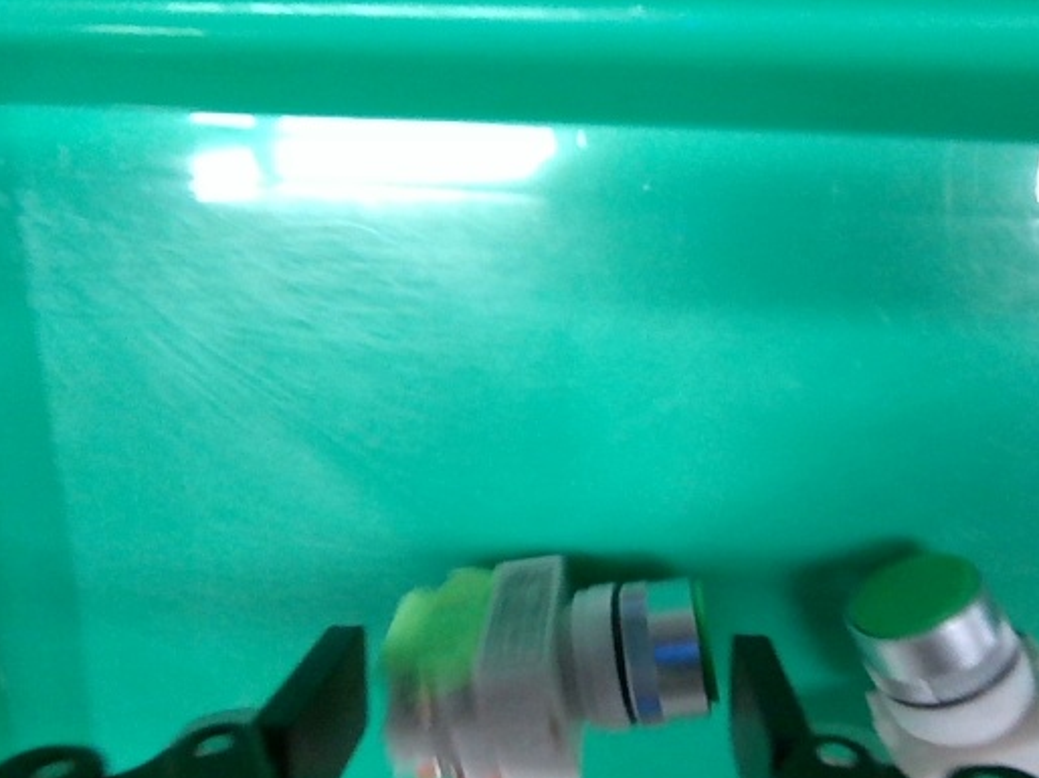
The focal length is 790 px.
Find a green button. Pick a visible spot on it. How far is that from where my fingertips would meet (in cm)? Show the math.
Where the fingertips would meet: pixel (547, 692), depth: about 16.4 cm
Green button: pixel (920, 591), depth: about 14.9 cm
Forward = object depth - fingertip depth = 14.9 - 16.4 = -1.5 cm
Right of the fingertips: about 7.2 cm
Down from the fingertips: about -2.5 cm
Distance = sqrt(forward^2 + right^2 + down^2) = sqrt((-1.5)^2 + 7.2^2 + (-2.5)^2) = 7.8 cm
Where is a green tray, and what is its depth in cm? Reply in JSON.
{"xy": [759, 287], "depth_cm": 15.4}
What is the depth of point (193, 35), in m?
0.13
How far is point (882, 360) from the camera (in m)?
0.15
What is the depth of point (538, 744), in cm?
13.9
